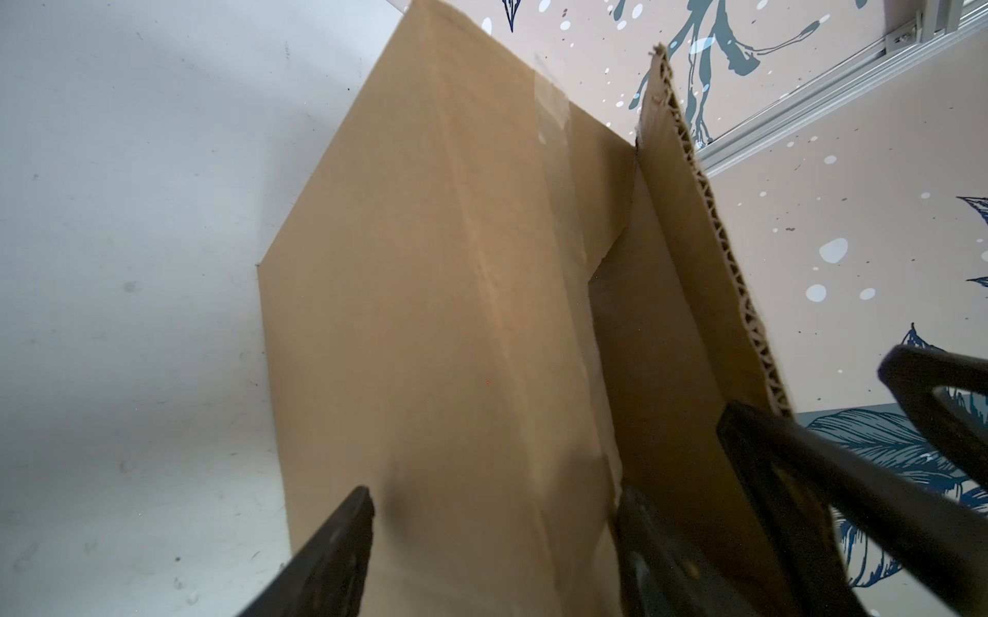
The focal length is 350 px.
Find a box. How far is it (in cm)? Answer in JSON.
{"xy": [478, 219], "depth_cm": 7.4}
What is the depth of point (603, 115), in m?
0.560
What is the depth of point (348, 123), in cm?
10.9
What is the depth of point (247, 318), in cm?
17.9
